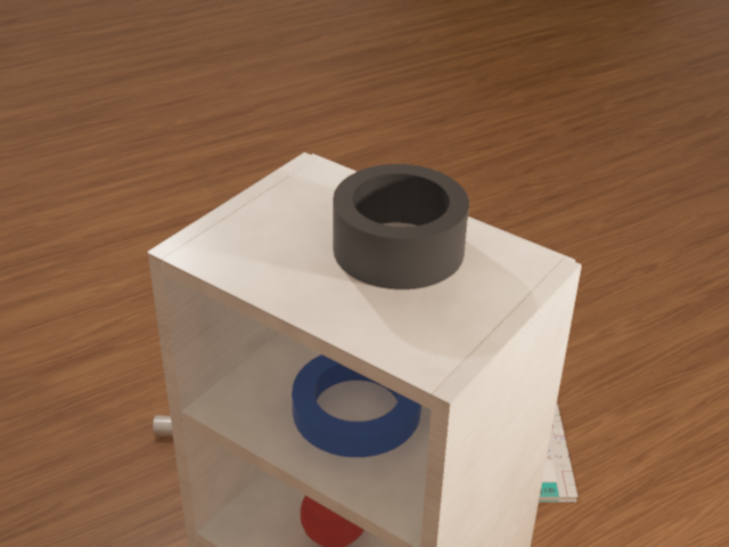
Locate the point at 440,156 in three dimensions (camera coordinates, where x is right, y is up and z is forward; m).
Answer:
(0.145, 0.223, 1.944)

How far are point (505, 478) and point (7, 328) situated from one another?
0.931 meters

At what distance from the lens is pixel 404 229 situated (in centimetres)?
76.0

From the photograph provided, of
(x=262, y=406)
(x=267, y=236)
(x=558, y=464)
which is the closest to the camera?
(x=267, y=236)

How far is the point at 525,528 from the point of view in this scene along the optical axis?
38.55 inches

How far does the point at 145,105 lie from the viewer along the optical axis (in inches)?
81.89

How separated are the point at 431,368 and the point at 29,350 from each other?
0.940m

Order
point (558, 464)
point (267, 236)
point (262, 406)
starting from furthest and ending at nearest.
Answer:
point (558, 464) > point (262, 406) > point (267, 236)

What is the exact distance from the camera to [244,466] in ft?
3.395

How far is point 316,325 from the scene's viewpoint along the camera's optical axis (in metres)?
0.744

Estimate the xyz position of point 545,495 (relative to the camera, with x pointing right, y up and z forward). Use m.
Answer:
(0.226, -0.278, 1.269)

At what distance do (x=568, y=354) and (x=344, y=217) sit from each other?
0.807m

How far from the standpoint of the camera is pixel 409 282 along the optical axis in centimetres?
77.5

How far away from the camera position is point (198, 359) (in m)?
0.898

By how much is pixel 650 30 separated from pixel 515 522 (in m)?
1.801

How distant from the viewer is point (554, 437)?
1349 millimetres

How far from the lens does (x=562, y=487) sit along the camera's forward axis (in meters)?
1.279

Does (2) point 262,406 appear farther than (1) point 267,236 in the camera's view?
Yes

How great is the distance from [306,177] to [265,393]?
198 mm

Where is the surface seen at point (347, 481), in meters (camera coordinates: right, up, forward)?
(-0.014, -0.172, 0.844)

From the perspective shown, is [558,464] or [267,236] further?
[558,464]

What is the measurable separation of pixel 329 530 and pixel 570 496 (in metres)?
0.427
